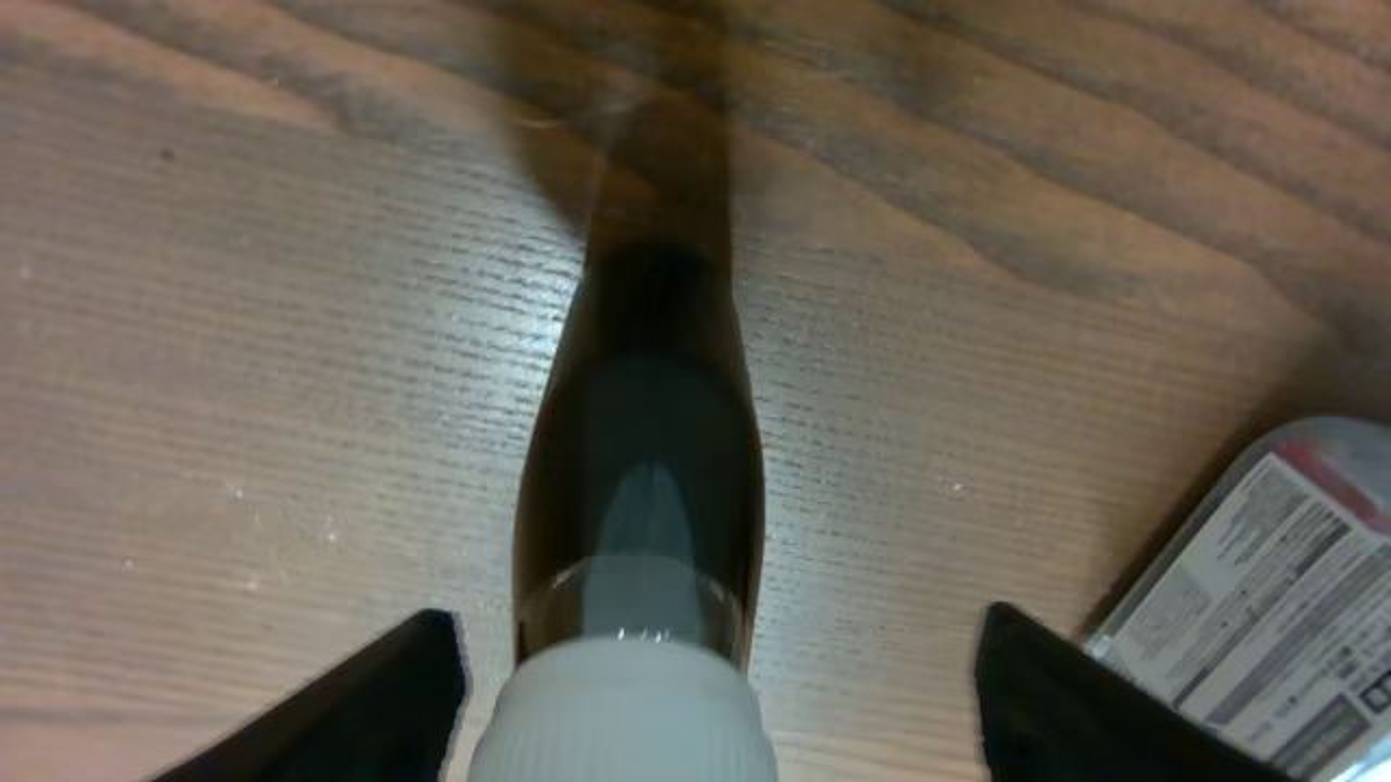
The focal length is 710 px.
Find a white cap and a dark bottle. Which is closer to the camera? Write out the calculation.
White cap: pixel (620, 709), depth ≈ 6.0 cm
Dark bottle: pixel (640, 509), depth ≈ 8.0 cm
Comparison: 6.0 < 8.0
Answer: white cap
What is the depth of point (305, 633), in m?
0.195
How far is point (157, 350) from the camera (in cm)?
15.1
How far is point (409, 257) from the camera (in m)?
0.143
